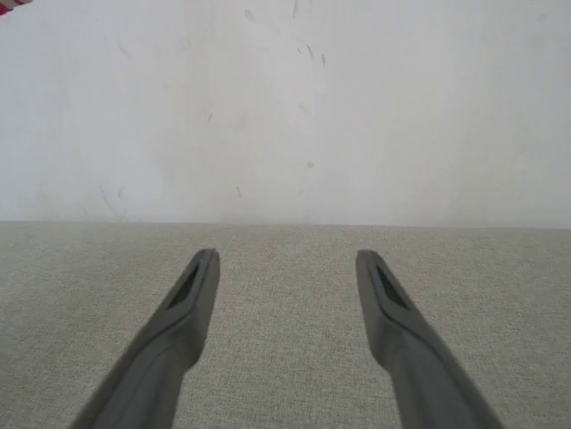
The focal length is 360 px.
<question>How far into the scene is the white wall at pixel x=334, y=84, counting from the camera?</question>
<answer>The white wall at pixel x=334, y=84 sits about 19.6 in away.</answer>
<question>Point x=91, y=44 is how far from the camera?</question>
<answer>It's roughly 21.1 in from the lens.</answer>
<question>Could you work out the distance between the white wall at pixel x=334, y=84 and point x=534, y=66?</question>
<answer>That's roughly 9.9 in.</answer>
